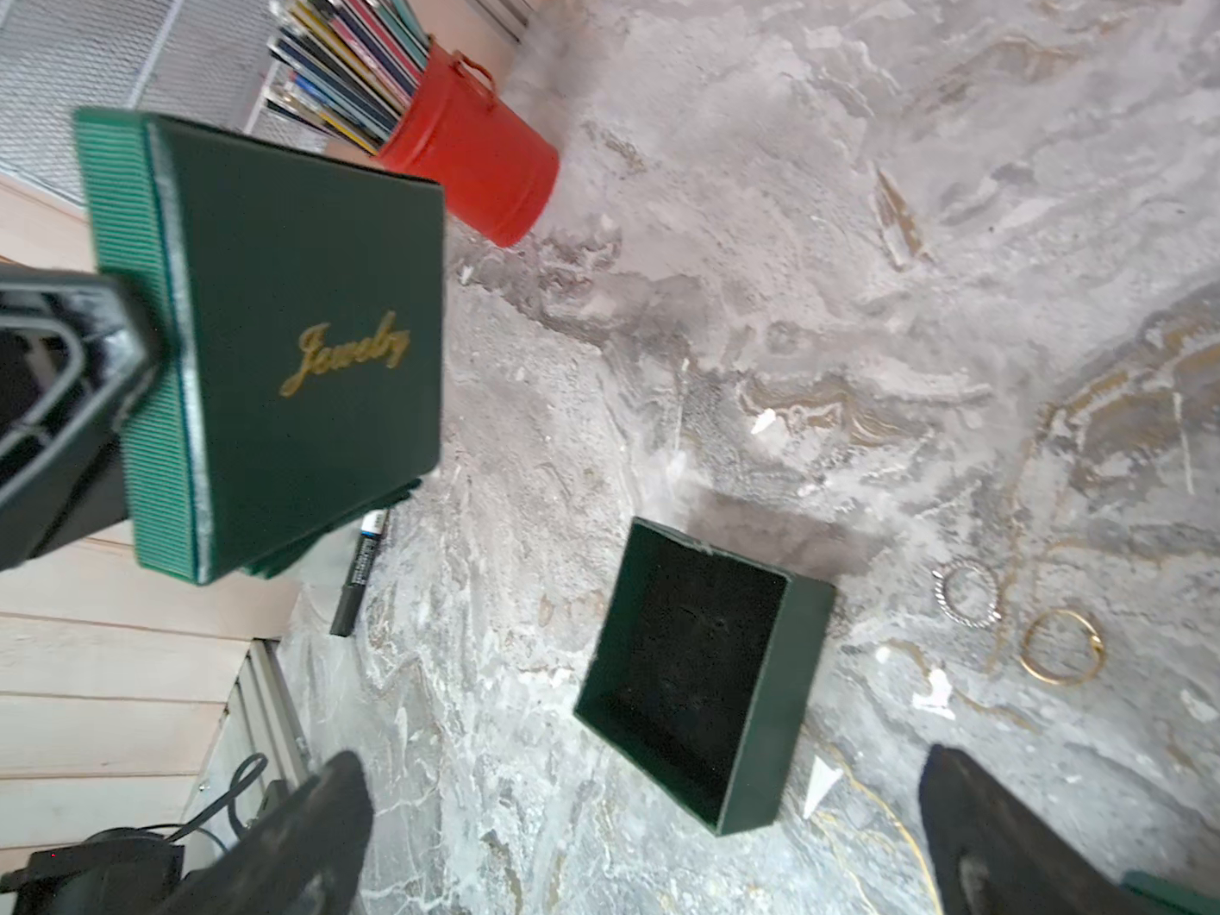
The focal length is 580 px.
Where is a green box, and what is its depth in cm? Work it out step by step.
Location: (712, 636)
Endpoints: (595, 650), (803, 715)
Size in the image = √((803 - 595)² + (715 - 650)²) = 218 px
Actual size ≈ 8.7 cm
Depth = focal length × actual size / size in the image = 580 × 8.7 / 218 = 23.1 cm
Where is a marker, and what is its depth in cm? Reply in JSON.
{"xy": [372, 538], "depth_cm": 49.4}
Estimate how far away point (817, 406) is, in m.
0.242
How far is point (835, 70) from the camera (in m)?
0.292
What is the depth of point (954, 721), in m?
0.176
